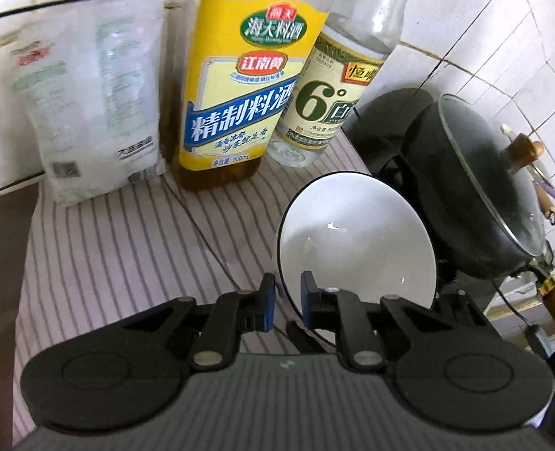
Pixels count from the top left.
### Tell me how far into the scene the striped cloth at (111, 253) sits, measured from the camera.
175 millimeters.

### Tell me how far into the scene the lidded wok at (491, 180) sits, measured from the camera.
223 millimeters.

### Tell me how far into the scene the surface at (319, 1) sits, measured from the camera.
107 millimeters.

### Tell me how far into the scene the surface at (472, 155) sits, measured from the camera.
228 millimeters.

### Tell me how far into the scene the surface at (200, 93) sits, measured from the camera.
134 millimeters.

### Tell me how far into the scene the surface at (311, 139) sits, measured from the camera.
230 millimeters.

